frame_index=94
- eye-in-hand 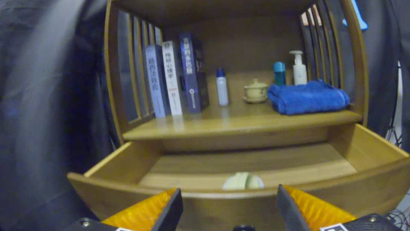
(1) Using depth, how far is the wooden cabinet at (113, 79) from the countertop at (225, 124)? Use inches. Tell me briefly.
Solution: Around 10.8 inches, point to point.
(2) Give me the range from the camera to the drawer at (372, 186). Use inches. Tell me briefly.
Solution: 5.1 inches or so.
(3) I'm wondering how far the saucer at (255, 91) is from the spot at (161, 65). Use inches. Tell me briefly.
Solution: They're about 11.9 inches apart.
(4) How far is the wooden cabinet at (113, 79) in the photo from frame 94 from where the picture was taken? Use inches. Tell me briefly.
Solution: That's 14.5 inches.
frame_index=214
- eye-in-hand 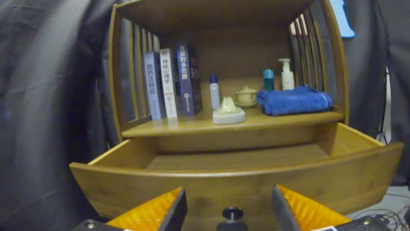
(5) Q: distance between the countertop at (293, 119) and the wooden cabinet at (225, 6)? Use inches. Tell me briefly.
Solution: I get 16.6 inches.
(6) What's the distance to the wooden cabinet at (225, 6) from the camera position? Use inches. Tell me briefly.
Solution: About 18.2 inches from the camera.
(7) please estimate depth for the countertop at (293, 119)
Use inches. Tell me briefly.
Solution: Around 14.8 inches.
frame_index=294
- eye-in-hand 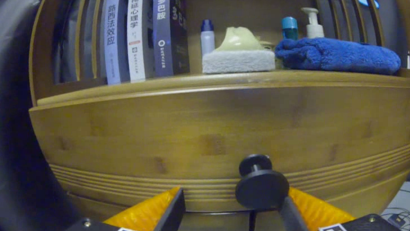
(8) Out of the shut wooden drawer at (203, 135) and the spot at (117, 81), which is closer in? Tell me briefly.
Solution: The shut wooden drawer at (203, 135) is the nearer one.
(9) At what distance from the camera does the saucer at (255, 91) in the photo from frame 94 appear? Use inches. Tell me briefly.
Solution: About 21.6 inches.
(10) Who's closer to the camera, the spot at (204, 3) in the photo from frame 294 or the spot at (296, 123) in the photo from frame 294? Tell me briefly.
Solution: The spot at (296, 123) in the photo from frame 294 is nearer the lens.
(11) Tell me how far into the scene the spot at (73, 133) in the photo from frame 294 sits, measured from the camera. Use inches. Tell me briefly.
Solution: Maybe 6.0 inches.
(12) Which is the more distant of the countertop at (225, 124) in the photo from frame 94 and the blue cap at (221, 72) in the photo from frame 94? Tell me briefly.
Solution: I think the blue cap.
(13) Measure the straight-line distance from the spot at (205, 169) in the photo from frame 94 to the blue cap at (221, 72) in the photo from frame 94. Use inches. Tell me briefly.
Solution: It comes to 13.7 inches.
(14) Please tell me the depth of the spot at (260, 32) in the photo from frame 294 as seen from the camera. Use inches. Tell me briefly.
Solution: Estimated at 17.3 inches.
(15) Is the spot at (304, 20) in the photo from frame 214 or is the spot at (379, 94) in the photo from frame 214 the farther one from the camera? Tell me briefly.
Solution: The spot at (379, 94) in the photo from frame 214 is the farther one.
